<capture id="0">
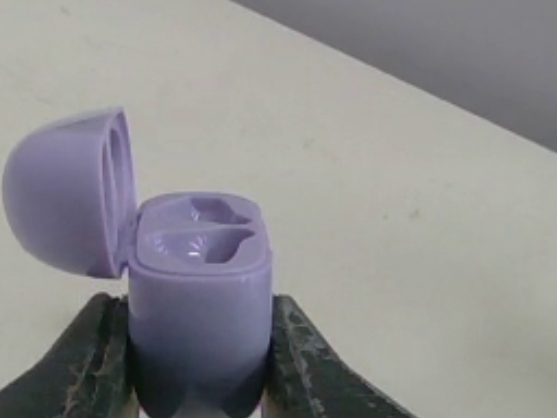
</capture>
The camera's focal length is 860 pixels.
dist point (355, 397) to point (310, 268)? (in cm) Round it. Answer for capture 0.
41
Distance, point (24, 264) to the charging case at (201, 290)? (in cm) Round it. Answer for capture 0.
35
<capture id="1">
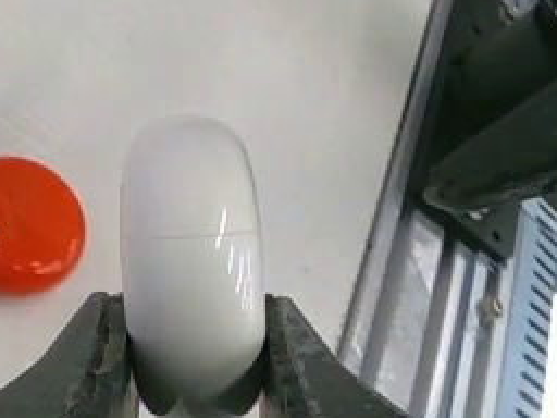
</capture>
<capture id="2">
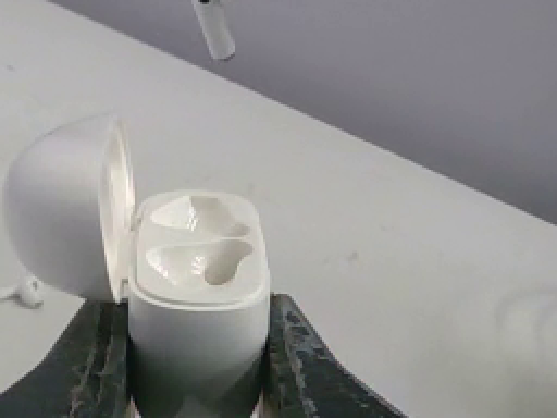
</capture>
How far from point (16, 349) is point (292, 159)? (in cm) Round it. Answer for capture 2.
34
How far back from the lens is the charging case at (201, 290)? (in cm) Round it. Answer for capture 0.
11
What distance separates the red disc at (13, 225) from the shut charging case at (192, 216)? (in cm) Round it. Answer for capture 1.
17
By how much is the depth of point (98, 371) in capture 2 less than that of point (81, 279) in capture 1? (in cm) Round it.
20
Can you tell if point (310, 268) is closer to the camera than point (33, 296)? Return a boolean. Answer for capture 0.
False
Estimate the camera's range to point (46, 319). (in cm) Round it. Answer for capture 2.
46
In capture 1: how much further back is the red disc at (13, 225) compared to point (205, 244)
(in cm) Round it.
16
